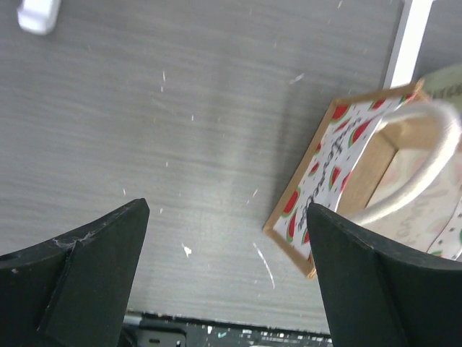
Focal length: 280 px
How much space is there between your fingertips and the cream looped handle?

Approx. 6.0 inches.

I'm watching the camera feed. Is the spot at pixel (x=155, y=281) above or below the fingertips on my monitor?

Below.

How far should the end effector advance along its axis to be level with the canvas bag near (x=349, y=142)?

Approx. 5.5 inches.

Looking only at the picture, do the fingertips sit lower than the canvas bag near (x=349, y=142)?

Yes.

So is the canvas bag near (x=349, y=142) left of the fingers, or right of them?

Right.

